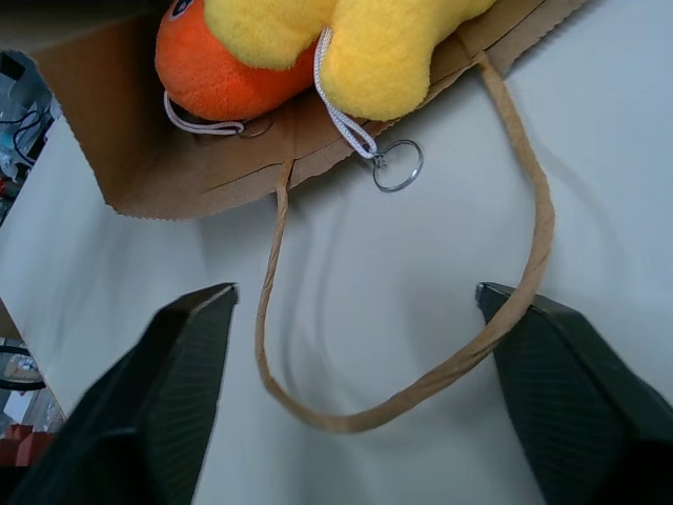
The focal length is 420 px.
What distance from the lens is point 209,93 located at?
0.502 feet

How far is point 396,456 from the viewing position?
101 mm

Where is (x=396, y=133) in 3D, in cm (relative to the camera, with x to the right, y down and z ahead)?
(2.4, -4.2, 14.7)

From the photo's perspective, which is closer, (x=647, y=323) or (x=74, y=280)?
(x=647, y=323)

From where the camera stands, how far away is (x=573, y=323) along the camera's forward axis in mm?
70

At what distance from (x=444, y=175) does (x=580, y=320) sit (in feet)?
0.222

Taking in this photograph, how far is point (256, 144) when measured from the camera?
0.169 metres

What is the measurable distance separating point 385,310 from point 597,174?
0.217 ft

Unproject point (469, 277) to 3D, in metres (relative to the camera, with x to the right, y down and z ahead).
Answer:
(0.037, 0.007, 0.111)

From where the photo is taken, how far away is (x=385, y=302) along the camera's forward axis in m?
0.127

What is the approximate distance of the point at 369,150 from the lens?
0.138 m

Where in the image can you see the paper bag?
(210,157)

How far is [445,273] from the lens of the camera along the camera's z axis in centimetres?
11.6

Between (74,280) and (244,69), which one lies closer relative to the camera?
(244,69)

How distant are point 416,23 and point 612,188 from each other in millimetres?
62

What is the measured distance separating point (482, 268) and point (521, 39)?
0.069m

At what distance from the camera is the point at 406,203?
0.443 ft

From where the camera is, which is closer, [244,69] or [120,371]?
[120,371]
